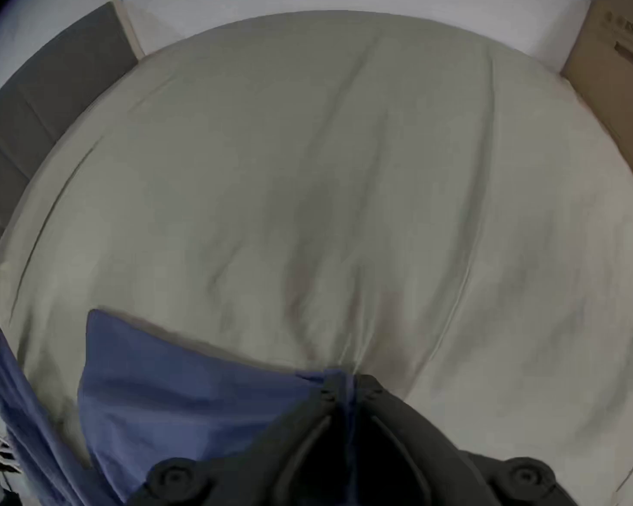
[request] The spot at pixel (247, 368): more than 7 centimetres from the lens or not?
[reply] Yes.
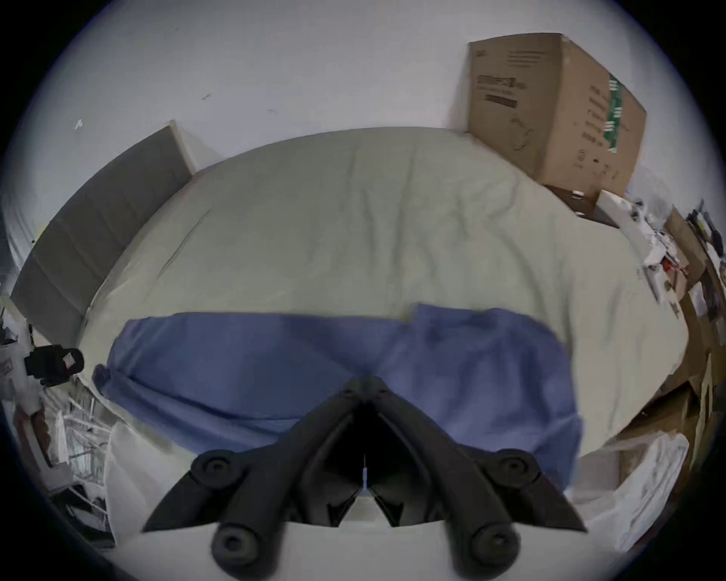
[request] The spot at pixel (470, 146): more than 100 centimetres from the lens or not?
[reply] No.
